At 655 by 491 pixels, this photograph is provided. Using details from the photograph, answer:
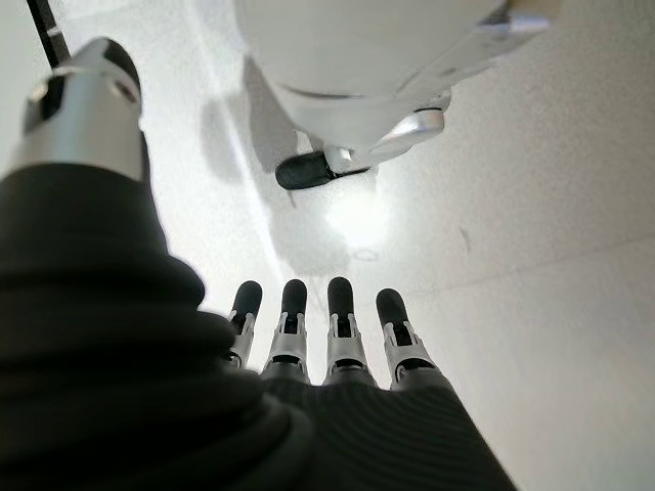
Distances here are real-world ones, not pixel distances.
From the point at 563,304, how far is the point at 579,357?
0.12 m

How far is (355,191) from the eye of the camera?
2.185 feet

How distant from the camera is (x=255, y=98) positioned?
0.60 metres

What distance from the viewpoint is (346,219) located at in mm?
662

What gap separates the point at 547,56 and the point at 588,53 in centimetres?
9.4

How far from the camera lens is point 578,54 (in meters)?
0.66

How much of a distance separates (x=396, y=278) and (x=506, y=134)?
364mm

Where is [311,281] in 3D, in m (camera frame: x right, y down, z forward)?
(0.012, 0.111, 0.647)

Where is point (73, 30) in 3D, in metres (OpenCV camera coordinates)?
(-0.395, -0.335, 0.562)

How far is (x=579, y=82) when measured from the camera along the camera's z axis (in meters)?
0.66

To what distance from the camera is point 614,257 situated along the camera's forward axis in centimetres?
69.3

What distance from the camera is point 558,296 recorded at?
0.70 meters

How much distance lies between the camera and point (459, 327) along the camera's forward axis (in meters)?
0.68

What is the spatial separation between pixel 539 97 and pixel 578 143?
0.12 m

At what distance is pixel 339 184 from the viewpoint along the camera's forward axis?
2.142 feet

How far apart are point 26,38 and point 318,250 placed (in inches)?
22.40

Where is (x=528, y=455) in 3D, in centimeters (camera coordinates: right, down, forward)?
(48.0, 49.4, 71.3)

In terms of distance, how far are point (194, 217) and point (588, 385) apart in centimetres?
90.3
